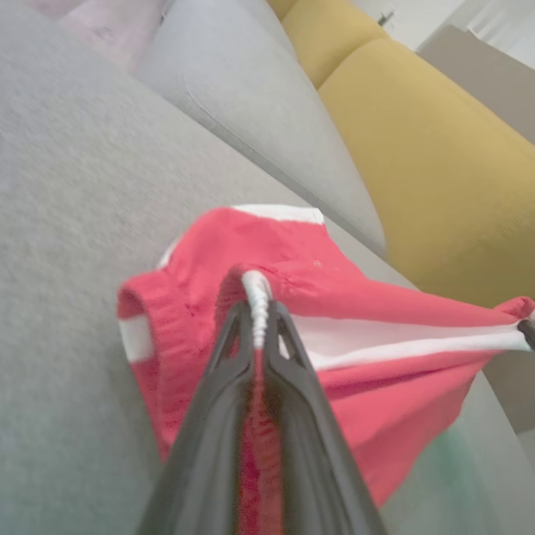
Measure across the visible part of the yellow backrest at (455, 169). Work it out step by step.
Actual span ≈ 41.4 cm
Endpoints: (388, 253), (498, 118)
Span in the image = sqrt((498 - 388)^2 + (253 - 118)^2) = 174 px
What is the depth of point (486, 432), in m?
0.41
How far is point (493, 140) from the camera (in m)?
0.78
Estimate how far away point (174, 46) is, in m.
0.67
